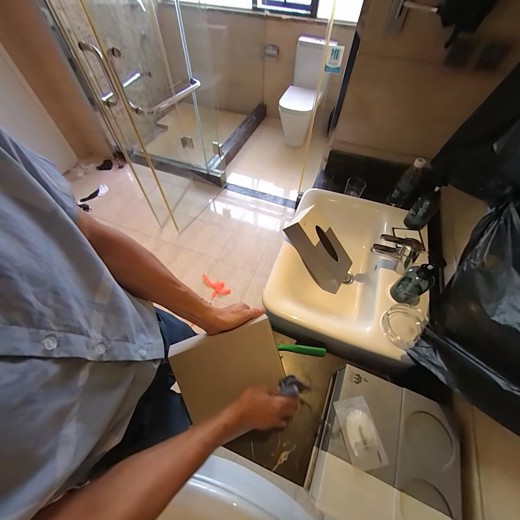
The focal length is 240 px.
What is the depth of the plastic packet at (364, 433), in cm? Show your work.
Endpoints: (348, 398), (372, 469)
True size ≈ 14.5 cm
Apparent size = √((372 - 348)² + (469 - 398)²) = 75 px
Distance = focal length × true size / apparent size = 240 × 14.5 / 75 = 46.4 cm
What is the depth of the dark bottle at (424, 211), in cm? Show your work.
Endpoints: (440, 187), (407, 228)
True size ≈ 16.6 cm
Apparent size = √((440 - 407)² + (228 - 187)²) = 53 px
Distance = focal length × true size / apparent size = 240 × 16.6 / 53 = 75.2 cm
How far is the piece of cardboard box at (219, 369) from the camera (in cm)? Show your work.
Endpoints: (178, 386), (277, 348)
True size ≈ 22.2 cm
Apparent size = √((277 - 178)² + (386 - 348)²) = 106 px
Distance = focal length × true size / apparent size = 240 × 22.2 / 106 = 50.3 cm
